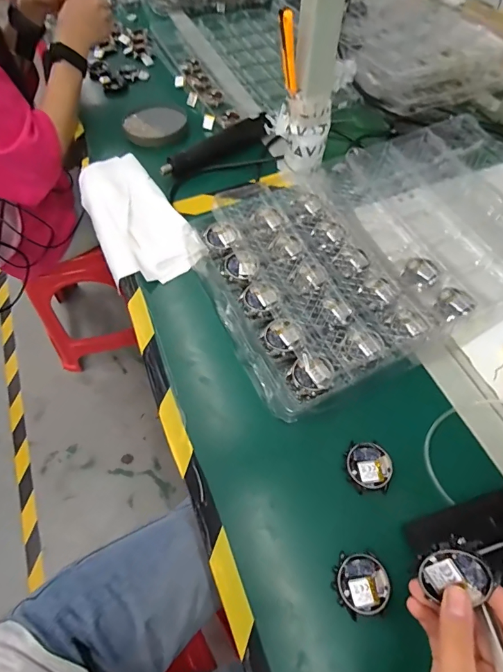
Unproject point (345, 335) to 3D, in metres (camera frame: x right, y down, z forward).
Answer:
(0.110, -0.001, 0.460)

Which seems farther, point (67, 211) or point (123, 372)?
point (123, 372)

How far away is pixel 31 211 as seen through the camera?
0.77 meters

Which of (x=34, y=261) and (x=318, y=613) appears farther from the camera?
(x=34, y=261)

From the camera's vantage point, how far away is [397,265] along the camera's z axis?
528 millimetres

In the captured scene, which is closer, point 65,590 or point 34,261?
point 65,590

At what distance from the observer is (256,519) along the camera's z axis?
89.1cm

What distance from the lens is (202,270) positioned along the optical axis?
0.53 metres

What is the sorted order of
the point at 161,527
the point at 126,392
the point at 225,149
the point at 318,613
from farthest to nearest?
the point at 126,392
the point at 318,613
the point at 225,149
the point at 161,527

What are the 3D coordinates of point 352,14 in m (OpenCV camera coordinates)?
(0.217, -0.691, 0.849)

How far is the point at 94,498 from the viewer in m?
1.10

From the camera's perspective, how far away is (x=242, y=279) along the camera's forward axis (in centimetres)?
51.2

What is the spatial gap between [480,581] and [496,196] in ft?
1.70

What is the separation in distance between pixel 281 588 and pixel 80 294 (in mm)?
1158

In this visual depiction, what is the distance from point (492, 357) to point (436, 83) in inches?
22.27

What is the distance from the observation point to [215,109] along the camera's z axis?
747 mm

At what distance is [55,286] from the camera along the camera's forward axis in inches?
39.68

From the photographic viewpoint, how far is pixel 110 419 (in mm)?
1215

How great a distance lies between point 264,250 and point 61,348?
877mm

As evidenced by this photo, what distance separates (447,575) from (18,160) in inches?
31.61

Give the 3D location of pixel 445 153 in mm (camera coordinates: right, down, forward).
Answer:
(297, -279, 604)

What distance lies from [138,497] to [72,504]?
17.8 centimetres

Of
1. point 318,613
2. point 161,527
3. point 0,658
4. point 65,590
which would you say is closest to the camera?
point 0,658
